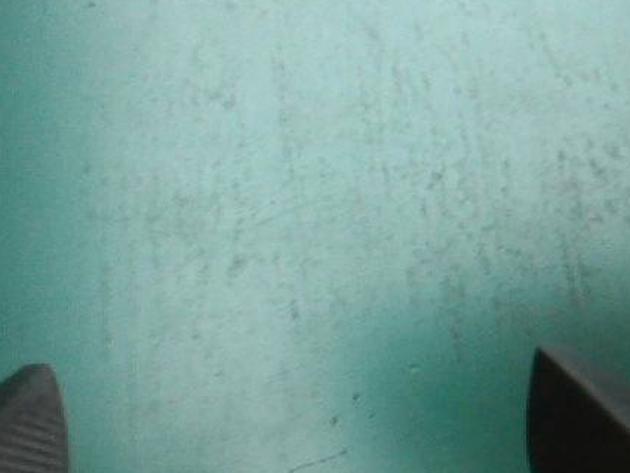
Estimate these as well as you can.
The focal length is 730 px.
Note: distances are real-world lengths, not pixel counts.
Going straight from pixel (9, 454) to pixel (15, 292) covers 20.0cm.
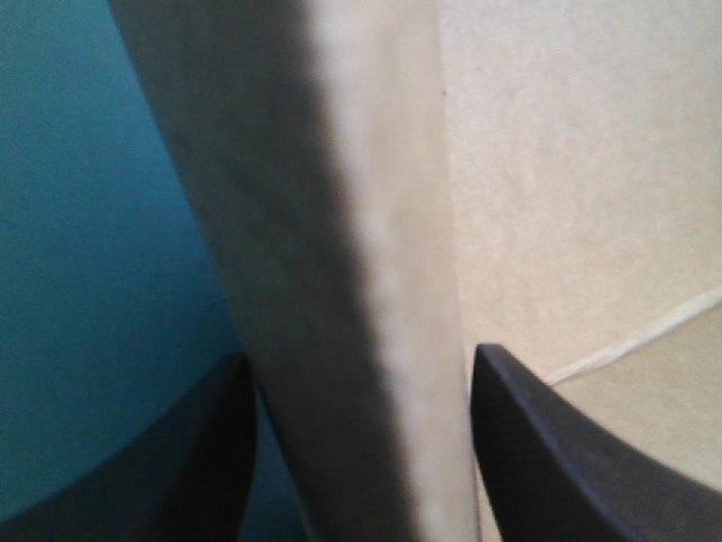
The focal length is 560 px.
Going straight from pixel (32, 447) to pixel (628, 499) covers 23.5cm.
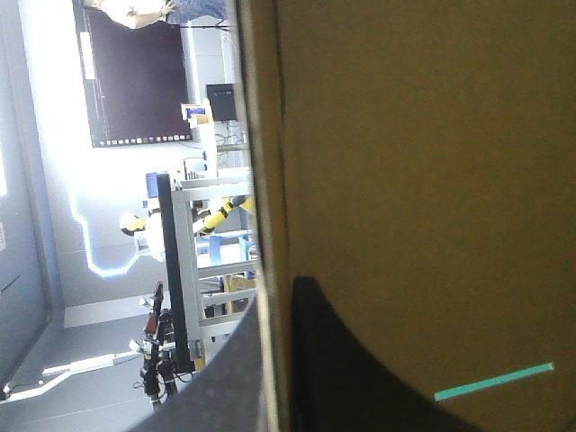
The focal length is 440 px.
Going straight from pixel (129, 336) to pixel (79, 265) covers 127.2cm.
